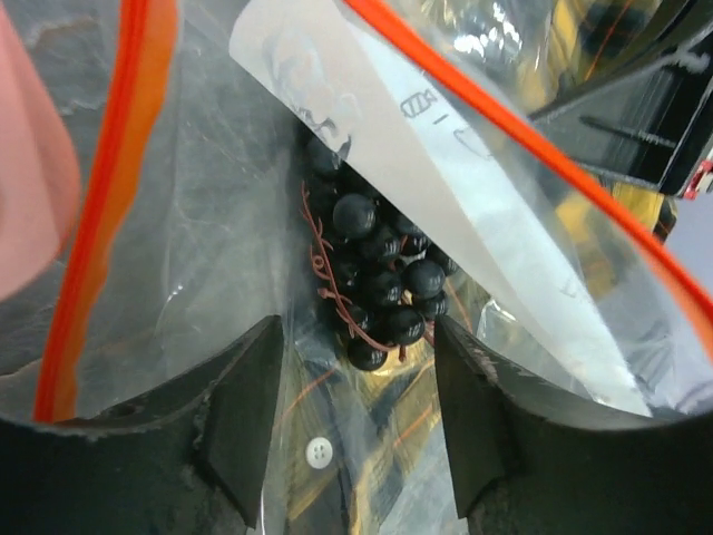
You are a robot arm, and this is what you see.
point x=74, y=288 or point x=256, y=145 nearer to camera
Point x=74, y=288.
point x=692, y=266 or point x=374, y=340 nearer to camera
Point x=374, y=340.
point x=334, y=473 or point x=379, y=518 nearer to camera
Point x=334, y=473.
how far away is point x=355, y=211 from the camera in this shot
168 mm.
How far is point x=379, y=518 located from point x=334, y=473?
53 mm.
